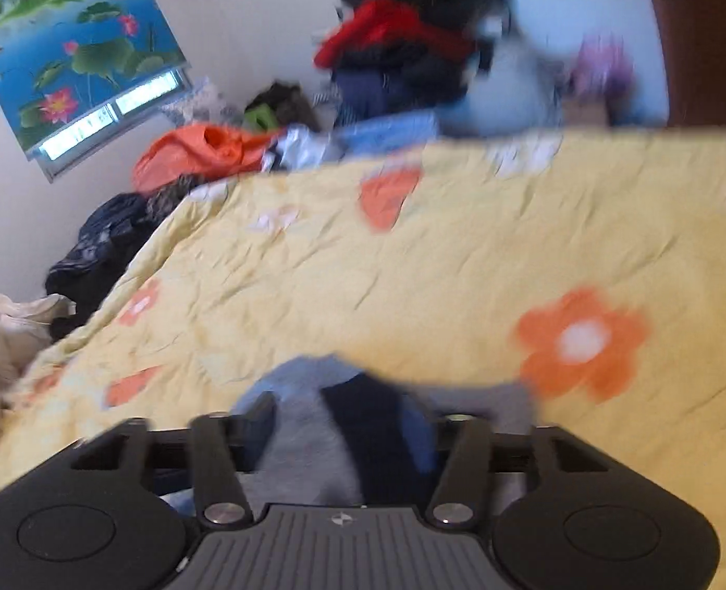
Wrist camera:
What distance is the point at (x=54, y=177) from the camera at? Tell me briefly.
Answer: The distance between the lens and the point at (x=54, y=177) is 152 cm.
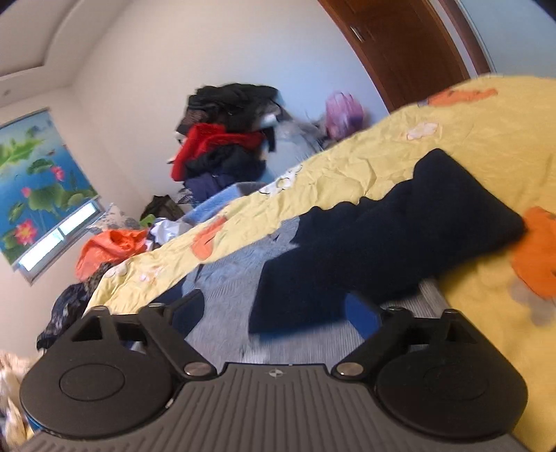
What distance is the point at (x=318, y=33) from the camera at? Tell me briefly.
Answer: The distance between the lens and the point at (x=318, y=33) is 163 cm.
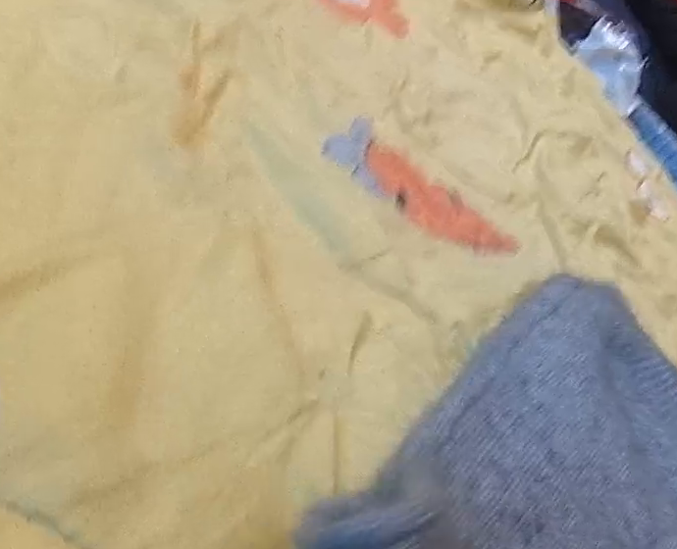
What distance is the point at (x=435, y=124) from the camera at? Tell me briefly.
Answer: The distance between the lens and the point at (x=435, y=124) is 38 cm.
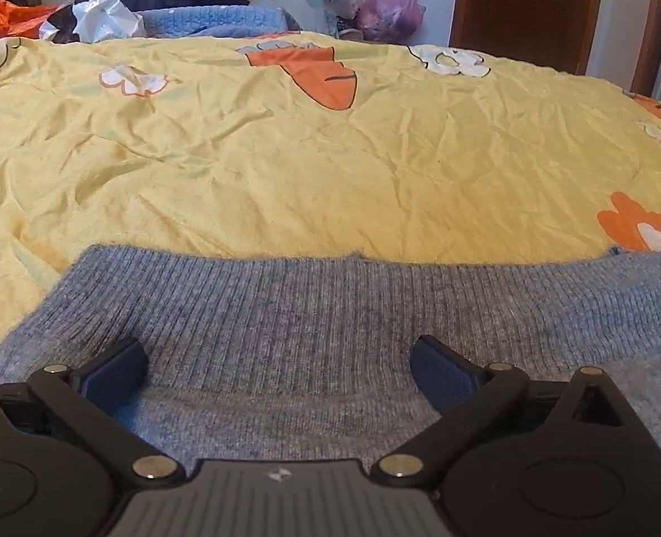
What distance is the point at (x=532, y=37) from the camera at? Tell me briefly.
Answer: The distance between the lens and the point at (x=532, y=37) is 191 cm.
